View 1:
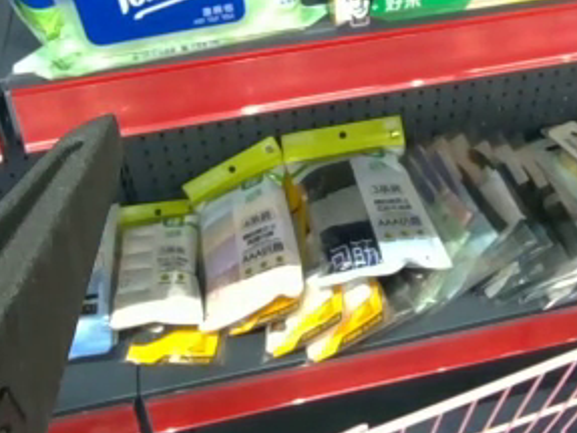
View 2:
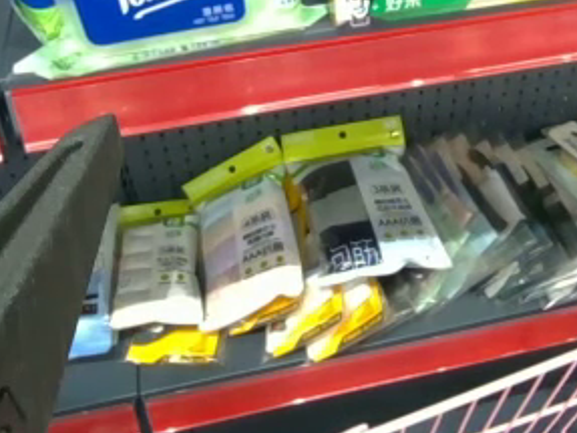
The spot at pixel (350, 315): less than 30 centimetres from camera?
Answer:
No.
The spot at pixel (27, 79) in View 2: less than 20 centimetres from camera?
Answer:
No.
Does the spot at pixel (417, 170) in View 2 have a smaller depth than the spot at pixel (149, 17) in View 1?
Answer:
No.
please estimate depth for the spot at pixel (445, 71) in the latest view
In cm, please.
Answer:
42.7 centimetres.
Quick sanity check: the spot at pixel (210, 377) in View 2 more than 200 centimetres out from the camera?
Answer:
No.
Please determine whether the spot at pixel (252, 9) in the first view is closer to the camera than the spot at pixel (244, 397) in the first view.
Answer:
Yes.
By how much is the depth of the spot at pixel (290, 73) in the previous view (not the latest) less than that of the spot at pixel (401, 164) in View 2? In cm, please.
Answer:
39.0 centimetres.
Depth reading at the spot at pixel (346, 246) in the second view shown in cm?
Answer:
71.4 centimetres.
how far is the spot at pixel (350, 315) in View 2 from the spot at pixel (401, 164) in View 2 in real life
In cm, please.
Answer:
20.0 centimetres.
